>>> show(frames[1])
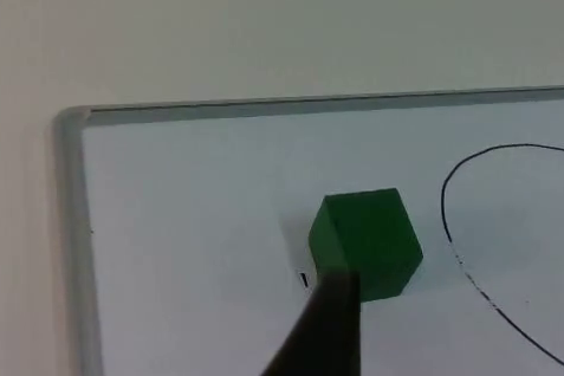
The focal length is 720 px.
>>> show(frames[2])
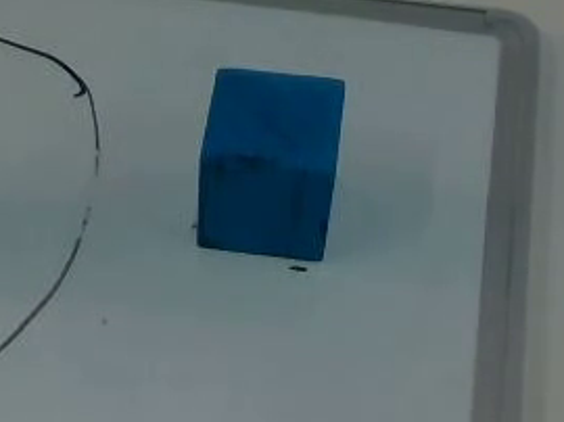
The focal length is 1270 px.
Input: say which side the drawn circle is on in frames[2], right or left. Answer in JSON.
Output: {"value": "left"}
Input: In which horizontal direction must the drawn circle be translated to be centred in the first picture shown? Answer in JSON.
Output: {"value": "left"}
